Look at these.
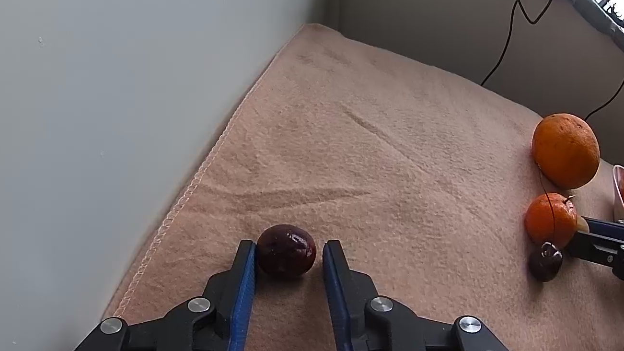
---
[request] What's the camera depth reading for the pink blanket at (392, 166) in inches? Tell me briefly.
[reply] Roughly 6.5 inches from the viewpoint.
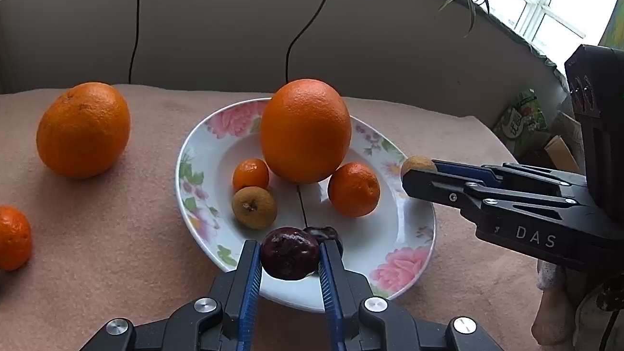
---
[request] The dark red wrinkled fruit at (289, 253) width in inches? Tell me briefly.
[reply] 0.9 inches wide.
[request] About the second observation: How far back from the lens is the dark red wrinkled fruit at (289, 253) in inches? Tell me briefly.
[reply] 4.2 inches, roughly.
